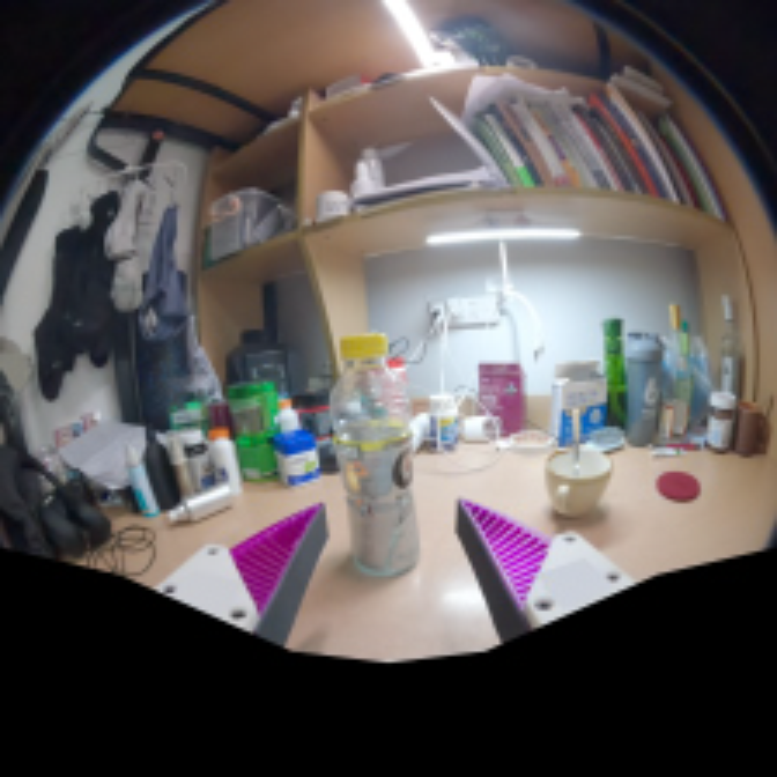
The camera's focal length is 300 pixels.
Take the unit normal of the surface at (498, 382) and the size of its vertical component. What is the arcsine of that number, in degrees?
~6 deg
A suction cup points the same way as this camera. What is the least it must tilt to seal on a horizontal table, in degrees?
~82 deg
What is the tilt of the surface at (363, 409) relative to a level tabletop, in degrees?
~75 deg
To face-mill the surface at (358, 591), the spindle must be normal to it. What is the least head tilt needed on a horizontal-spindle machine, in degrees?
~90 deg
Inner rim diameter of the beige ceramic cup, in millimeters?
~90 millimetres
